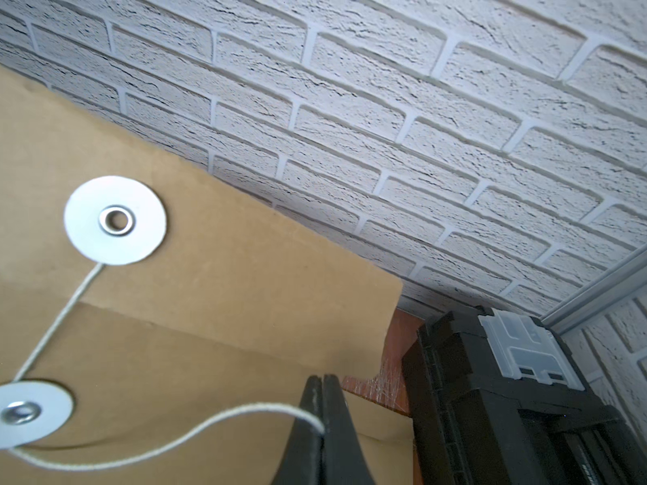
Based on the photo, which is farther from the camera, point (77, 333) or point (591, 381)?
point (591, 381)

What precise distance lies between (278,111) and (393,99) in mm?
168

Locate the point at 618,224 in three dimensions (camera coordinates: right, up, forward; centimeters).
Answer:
(44.1, 2.5, 40.1)

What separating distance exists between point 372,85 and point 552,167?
0.901 feet

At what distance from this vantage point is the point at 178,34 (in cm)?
37.5

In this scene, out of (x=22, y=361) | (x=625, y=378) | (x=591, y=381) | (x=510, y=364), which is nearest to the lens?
(x=22, y=361)

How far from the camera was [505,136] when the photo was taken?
36.5 cm

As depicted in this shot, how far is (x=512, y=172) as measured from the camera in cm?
39.1

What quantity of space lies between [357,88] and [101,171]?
0.346 meters

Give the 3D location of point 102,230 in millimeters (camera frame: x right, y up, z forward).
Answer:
(-74, 4, 92)

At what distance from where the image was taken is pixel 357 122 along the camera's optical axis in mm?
394

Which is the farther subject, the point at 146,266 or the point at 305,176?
the point at 305,176

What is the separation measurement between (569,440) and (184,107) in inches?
26.69

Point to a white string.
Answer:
[203,424]

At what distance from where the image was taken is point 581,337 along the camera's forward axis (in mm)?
447

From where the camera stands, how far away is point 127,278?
0.102 m

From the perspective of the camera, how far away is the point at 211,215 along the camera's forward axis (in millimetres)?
107

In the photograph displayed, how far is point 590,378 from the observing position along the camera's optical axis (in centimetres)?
42.8
